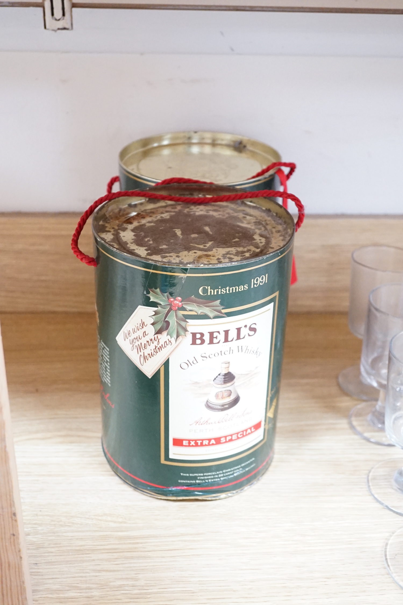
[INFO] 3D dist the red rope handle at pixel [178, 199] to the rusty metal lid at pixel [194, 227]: 24 mm
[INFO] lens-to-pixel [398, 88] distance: 856 mm
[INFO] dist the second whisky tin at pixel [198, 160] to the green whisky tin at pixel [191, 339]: 234 mm
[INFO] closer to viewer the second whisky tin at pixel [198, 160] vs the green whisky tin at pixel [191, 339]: the green whisky tin
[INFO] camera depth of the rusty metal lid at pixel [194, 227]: 683 mm
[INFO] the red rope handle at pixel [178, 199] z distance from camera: 683 mm
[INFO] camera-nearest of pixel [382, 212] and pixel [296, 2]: pixel [296, 2]
